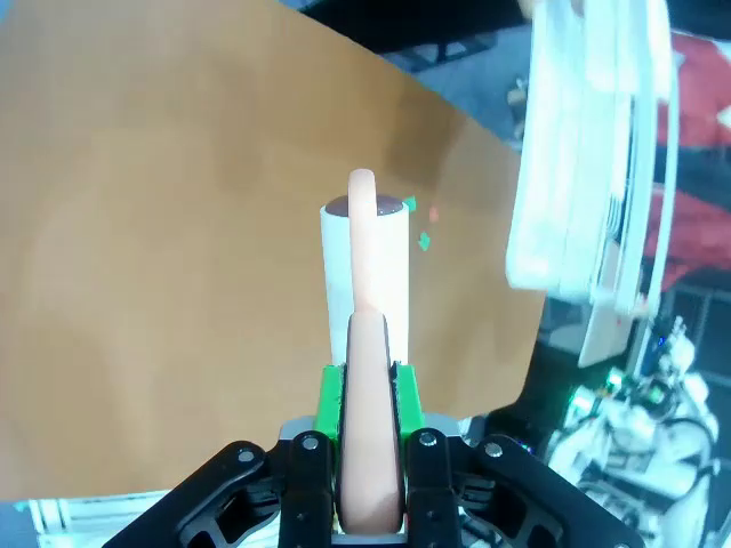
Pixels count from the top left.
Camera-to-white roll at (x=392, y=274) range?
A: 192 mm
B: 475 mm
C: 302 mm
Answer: A
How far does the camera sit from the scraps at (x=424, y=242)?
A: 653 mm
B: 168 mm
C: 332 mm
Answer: A
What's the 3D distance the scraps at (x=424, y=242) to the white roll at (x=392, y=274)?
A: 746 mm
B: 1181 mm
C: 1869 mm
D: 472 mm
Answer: D
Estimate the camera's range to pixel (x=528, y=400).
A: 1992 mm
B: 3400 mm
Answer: A
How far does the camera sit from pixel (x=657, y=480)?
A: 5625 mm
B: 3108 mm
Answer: B
